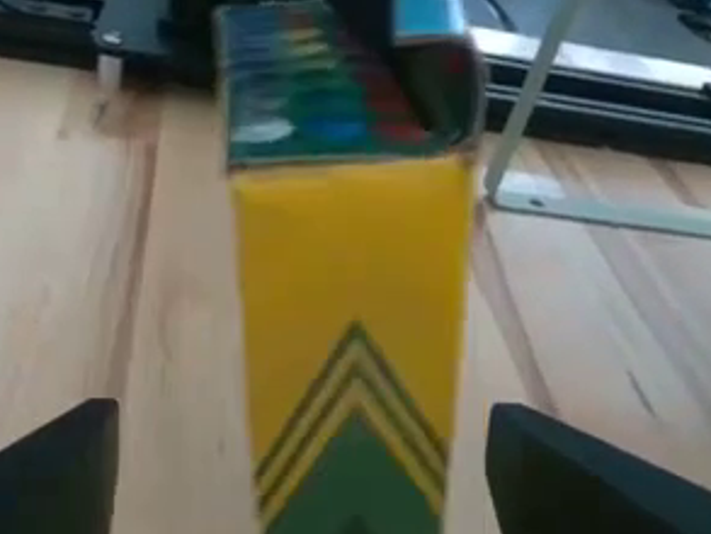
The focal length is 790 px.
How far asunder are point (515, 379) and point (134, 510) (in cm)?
14.7

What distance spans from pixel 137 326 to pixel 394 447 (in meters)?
0.176

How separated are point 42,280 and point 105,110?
13.9 cm

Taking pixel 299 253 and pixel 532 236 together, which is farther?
pixel 532 236

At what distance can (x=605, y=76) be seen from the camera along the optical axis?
0.528 meters

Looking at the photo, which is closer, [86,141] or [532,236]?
[86,141]

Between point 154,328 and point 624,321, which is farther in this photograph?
point 624,321

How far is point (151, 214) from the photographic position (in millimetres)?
313

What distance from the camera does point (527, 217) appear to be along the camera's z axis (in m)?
0.393

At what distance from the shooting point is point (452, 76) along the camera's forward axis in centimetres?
8.4

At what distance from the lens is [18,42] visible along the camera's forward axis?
393mm

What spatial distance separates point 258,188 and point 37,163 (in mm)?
273

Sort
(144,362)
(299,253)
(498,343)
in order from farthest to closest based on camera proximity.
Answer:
1. (498,343)
2. (144,362)
3. (299,253)

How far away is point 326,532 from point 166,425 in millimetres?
130

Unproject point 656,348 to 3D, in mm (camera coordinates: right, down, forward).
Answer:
(117, 33, 329)

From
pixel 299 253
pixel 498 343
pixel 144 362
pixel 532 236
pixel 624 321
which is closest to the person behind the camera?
pixel 299 253

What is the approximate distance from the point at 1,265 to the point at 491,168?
231 millimetres

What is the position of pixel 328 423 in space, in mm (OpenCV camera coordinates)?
(-4, 20, 98)

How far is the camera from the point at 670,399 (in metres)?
0.304

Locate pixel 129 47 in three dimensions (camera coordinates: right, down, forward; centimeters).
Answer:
(-11.3, -11.0, 38.5)

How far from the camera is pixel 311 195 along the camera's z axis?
8.3cm

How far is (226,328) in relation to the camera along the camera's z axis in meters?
0.269

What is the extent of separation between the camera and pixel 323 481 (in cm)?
10.2
